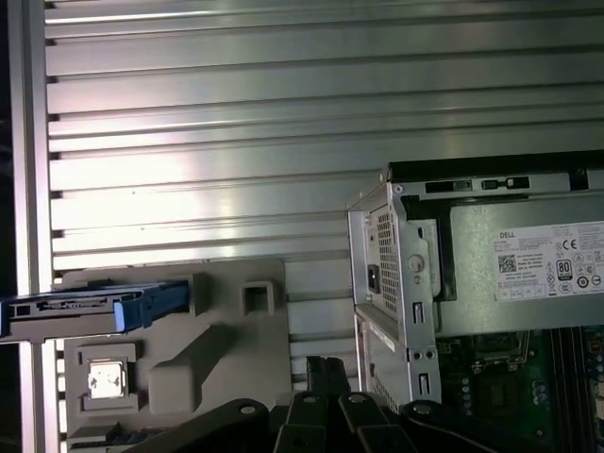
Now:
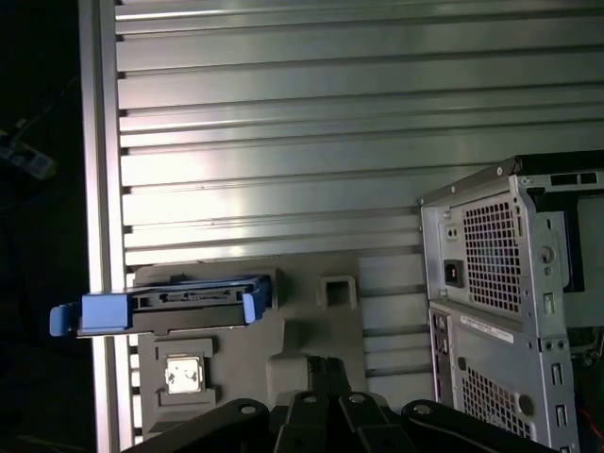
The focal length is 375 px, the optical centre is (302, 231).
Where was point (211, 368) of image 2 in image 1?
[136, 373]
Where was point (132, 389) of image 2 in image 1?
[59, 394]
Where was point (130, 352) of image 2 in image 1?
[57, 357]
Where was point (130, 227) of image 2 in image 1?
[60, 232]
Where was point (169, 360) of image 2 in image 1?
[92, 365]
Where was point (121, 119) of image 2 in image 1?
[51, 123]
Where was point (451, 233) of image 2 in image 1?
[372, 238]
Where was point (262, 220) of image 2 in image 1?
[195, 224]
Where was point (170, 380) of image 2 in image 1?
[92, 385]
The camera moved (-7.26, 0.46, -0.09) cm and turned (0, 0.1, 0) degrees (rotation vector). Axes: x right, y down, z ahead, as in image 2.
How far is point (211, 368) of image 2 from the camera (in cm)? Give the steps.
In image 1: (136, 373)
Lens distortion: small
With the camera's turn undone = (136, 373) rotated by (0, -0.1, 0) degrees = (135, 373)
Parallax in x = 135 - 211 = -76 px
Pixels from centre = 135 - 302 = -167 px
Depth = (focal length × move right - pixels from centre × move ahead) / parallax = (375 × (-7.26) - (-167) × (-0.09)) / (-76) = (-2722.5 - 15.03) / (-76) = -2737.53 / (-76) = 36.0 cm
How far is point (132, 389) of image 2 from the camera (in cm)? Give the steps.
In image 1: (59, 394)
Lens distortion: small
With the camera's turn undone = (59, 394) rotated by (0, -0.1, 0) degrees = (58, 394)
Parallax in x = 58 - 132 = -74 px
Pixels from centre = 58 - 302 = -244 px
Depth = (focal length × move right - pixels from centre × move ahead) / parallax = (375 × (-7.26) - (-244) × (-0.09)) / (-74) = (-2722.5 - 21.96) / (-74) = -2744.46 / (-74) = 37.1 cm
